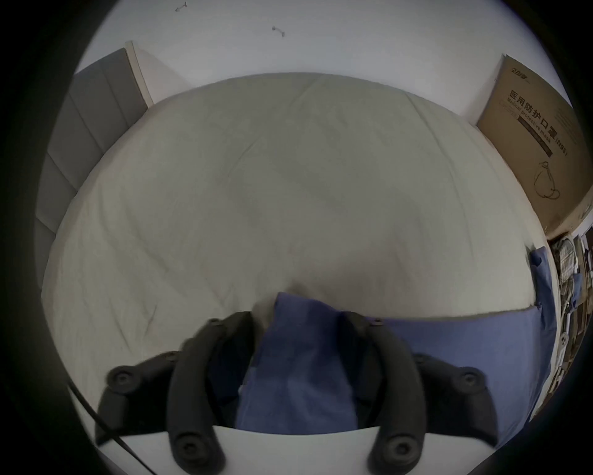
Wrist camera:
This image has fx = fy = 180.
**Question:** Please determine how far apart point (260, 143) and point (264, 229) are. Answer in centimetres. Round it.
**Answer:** roughly 11 centimetres

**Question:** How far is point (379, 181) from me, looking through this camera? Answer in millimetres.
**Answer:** It's roughly 152 millimetres from the lens.

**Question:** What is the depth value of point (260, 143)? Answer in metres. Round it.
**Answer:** Roughly 0.17 metres from the viewpoint.

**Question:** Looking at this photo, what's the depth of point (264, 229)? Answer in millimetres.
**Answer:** Roughly 127 millimetres from the viewpoint.

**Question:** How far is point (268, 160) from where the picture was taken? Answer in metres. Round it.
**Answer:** Approximately 0.16 metres.

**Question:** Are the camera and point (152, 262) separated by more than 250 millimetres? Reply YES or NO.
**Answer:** NO.

